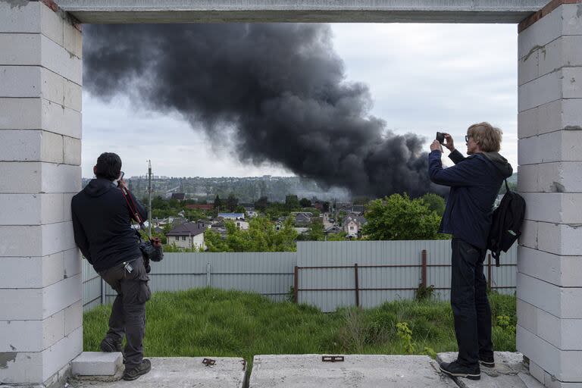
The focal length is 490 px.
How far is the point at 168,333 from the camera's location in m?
7.61

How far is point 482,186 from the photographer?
3.44 metres

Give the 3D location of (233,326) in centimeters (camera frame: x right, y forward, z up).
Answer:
(-112, 955, -261)

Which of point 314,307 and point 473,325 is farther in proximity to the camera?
point 314,307

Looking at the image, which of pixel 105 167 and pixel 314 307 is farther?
pixel 314 307

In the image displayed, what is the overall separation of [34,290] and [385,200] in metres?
35.1

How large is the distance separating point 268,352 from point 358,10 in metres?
5.09

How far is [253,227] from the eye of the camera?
38.6 metres

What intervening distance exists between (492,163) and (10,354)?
11.7 ft

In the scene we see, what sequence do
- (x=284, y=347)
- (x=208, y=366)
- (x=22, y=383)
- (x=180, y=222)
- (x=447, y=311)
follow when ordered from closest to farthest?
(x=22, y=383), (x=208, y=366), (x=284, y=347), (x=447, y=311), (x=180, y=222)

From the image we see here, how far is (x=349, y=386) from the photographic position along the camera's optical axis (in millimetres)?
3529

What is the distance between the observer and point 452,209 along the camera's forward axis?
3.61 m

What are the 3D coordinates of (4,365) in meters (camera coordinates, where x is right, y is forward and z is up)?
(-1.94, 3.29, -1.16)

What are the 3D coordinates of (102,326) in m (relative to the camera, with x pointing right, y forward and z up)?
(-2.91, 7.53, -2.04)

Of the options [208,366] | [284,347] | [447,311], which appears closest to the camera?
[208,366]

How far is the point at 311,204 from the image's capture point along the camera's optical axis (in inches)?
3095

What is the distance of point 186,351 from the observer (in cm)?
602

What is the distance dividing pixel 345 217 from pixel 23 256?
63030 mm

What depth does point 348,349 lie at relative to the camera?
827cm

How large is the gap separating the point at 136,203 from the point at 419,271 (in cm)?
1590

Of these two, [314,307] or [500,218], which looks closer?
[500,218]

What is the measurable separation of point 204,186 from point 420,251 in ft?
192

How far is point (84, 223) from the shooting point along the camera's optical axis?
11.7 feet
